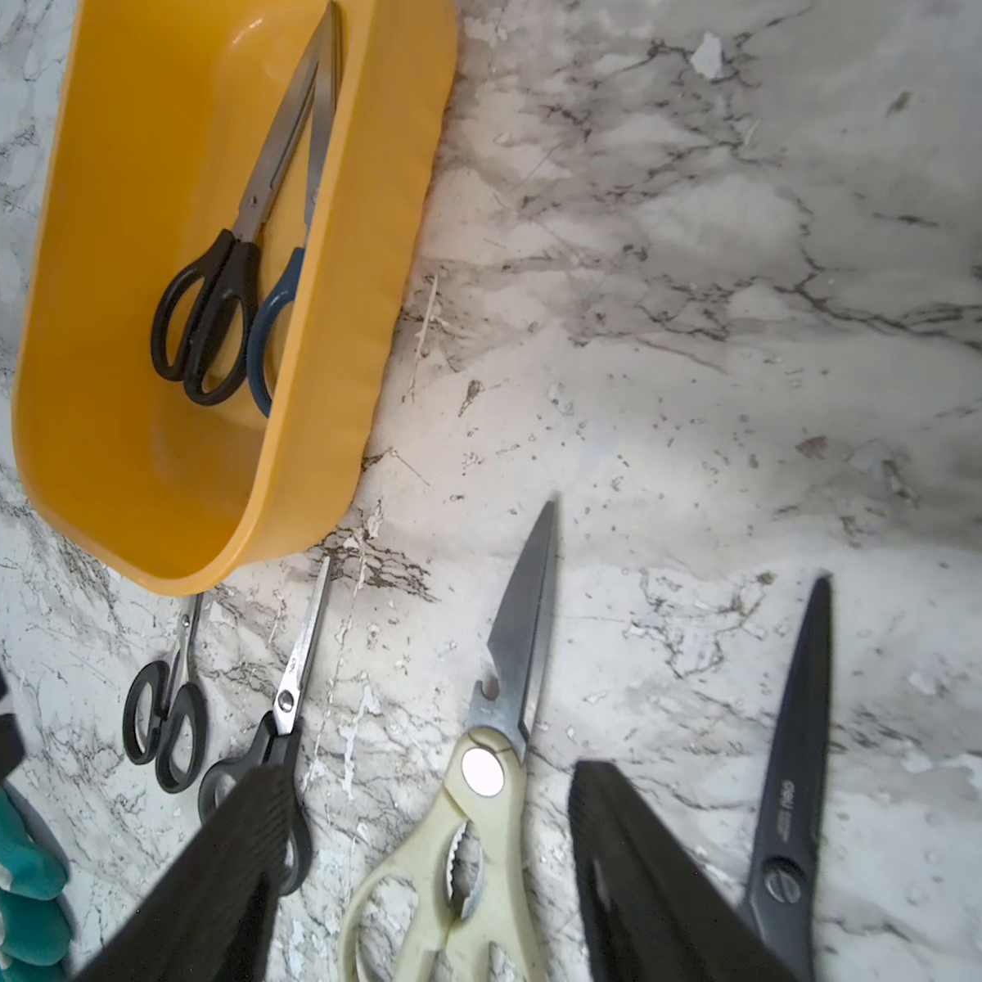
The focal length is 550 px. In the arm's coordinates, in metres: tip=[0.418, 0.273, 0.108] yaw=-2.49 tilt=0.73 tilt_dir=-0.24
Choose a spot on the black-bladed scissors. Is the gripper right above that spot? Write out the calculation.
Black-bladed scissors: at (226, 268)
Where the gripper would land: (566, 675)
Gap right in the picture ≈ -0.143 m
Gap up in the picture ≈ 0.153 m
Picture right, in the arm's axes = (cos(yaw), sin(yaw)) = (cos(-2.49), sin(-2.49)) = (-0.795, -0.606)
Picture up, in the arm's axes = (-sin(yaw), cos(yaw)) = (0.606, -0.795)
Move = gap right × picture right + gap up × picture up = -0.143 × (-0.795, -0.606) + 0.153 × (0.606, -0.795) = (0.206, -0.035) m
Target = tip + move = (0.418, 0.273) + (0.206, -0.035) = (0.624, 0.238) m
Distance to move = √(0.206² + (-0.035)²) = 0.209 m
Lined up (within 0.02 m)? 0.209 ≥ 0.02, so no
